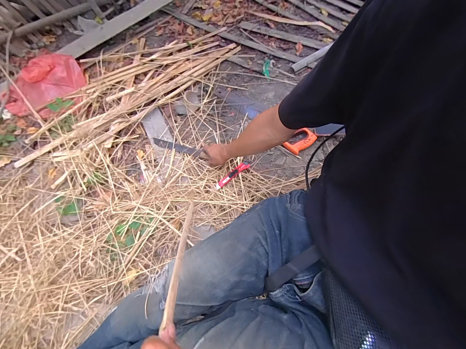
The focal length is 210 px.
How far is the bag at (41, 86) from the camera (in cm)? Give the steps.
Edges: (12, 114), (73, 58)
Actual size across the line of sight ≈ 40.4 cm
Size in the image = √((73 − 12)² + (114 − 58)²) = 83 px
Depth = focal length × actual size ÷ size in the image = 210 × 40.4 ÷ 83 = 102.2 cm
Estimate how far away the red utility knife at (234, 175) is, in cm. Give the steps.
Edges: (215, 187), (249, 162)
Actual size across the line of sight ≈ 16.2 cm
Size in the image = √((249 − 215)² + (187 − 162)²) = 42 px
Depth = focal length × actual size ÷ size in the image = 210 × 16.2 ÷ 42 = 81.0 cm
